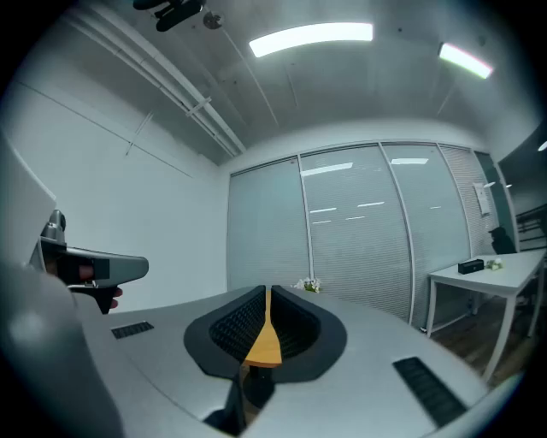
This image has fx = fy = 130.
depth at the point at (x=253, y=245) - 150.8 cm.
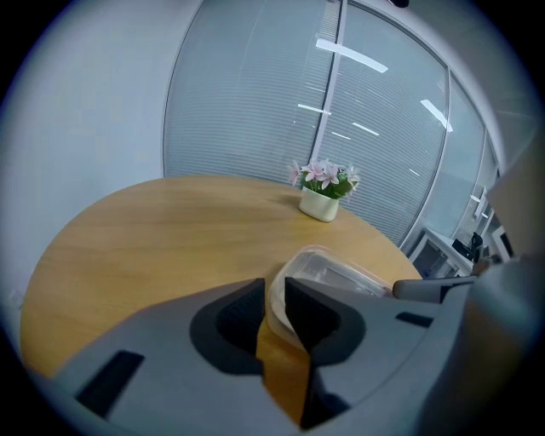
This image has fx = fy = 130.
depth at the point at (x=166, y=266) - 14.4 cm.
